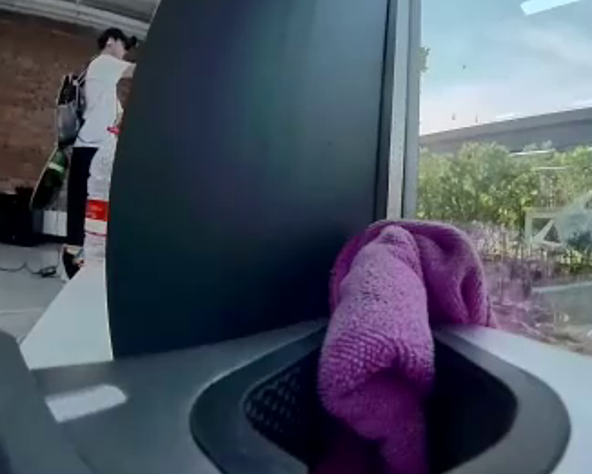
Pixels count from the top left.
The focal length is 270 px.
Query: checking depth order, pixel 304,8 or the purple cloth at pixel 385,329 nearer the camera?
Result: That would be the purple cloth at pixel 385,329.
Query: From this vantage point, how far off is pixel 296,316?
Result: Close to 132 mm.
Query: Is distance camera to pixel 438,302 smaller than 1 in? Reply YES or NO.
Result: NO
